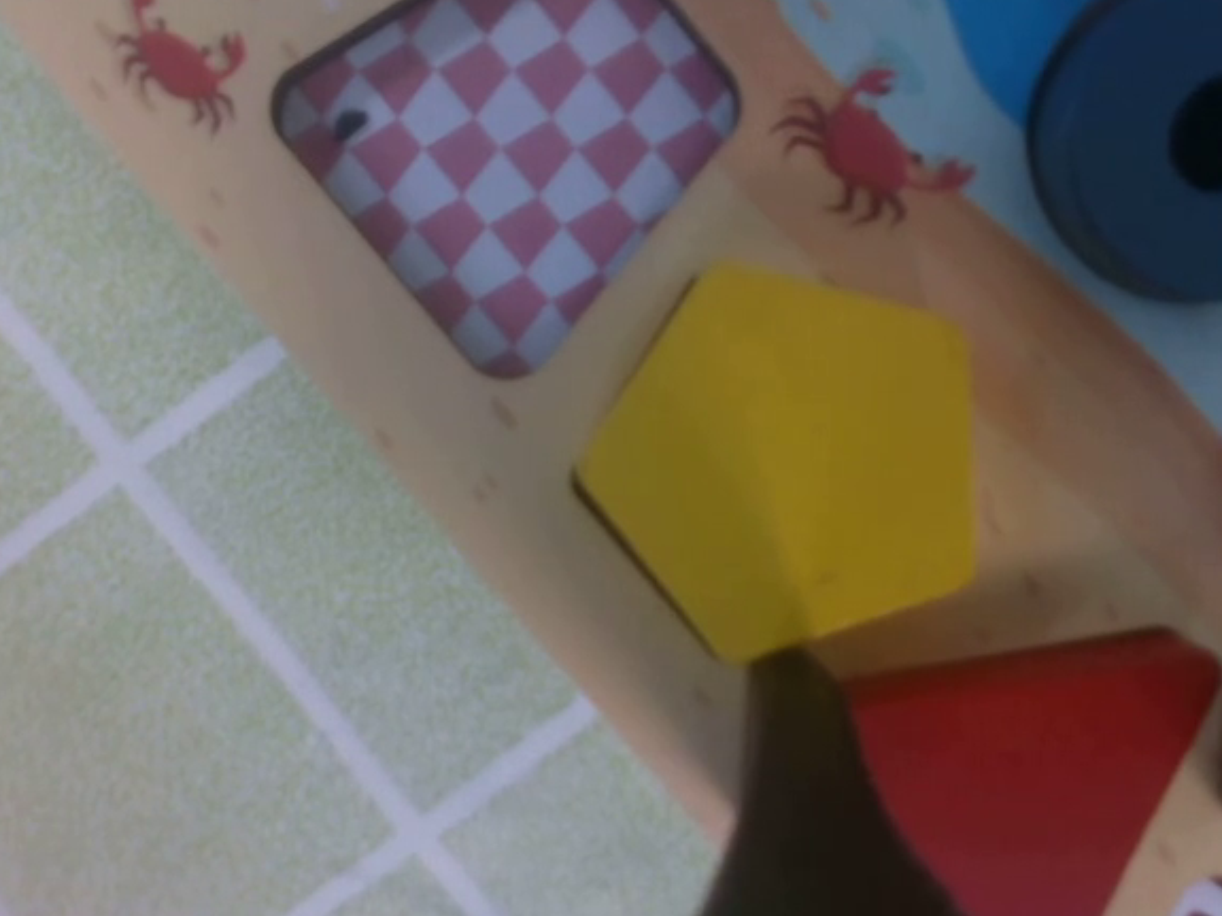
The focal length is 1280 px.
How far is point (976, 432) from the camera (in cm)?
12.2
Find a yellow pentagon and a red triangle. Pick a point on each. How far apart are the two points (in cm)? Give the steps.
Yellow pentagon: pixel (795, 458), depth ≈ 11.9 cm
Red triangle: pixel (1040, 785), depth ≈ 12.0 cm
Offset across the image ≈ 3.8 cm
Depth offset = 12.0 - 11.9 = 0.1 cm
Total distance = √(offset across the image² + depth offset²) = √(3.8² + 0.1²) = 3.8 cm
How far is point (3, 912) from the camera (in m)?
0.13
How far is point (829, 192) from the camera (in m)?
0.12
